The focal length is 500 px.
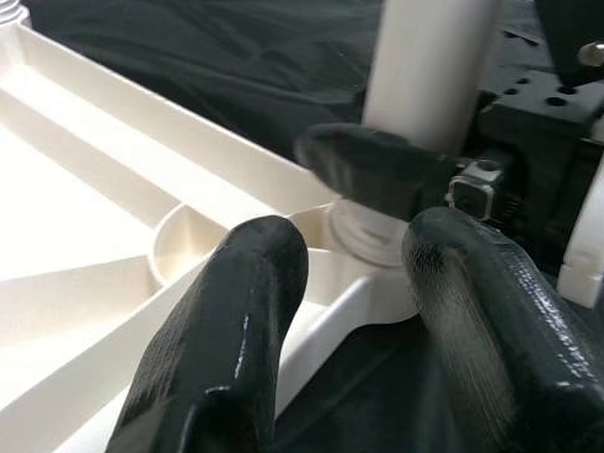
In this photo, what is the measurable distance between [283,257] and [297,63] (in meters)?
0.348

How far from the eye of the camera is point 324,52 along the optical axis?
42.3cm

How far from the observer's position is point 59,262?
0.213 meters

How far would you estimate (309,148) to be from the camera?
0.572 feet

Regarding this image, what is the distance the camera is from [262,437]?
6.2 centimetres

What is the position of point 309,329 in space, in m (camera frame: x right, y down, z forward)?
(0.003, 0.037, 0.182)

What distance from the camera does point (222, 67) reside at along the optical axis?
1.283 feet

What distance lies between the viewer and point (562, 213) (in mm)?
126

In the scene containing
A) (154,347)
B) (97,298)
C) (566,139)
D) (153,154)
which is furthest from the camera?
(153,154)

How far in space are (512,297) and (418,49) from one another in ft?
0.323

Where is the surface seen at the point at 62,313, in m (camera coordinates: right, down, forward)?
(-0.087, 0.032, 0.186)

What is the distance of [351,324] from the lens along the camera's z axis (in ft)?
0.648

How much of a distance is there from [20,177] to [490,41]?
0.229 metres

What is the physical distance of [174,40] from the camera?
0.427 m

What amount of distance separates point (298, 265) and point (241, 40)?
15.45 inches

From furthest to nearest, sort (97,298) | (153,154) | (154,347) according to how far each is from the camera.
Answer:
1. (153,154)
2. (97,298)
3. (154,347)

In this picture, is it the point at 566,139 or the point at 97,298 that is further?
the point at 97,298

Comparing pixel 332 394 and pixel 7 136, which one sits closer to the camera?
pixel 332 394

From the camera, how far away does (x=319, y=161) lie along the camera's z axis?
173 mm

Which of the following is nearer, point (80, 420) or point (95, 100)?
point (80, 420)

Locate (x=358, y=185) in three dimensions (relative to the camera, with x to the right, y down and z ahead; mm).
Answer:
(18, -13, 163)

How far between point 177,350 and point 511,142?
11.0cm

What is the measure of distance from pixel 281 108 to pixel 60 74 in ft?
0.475
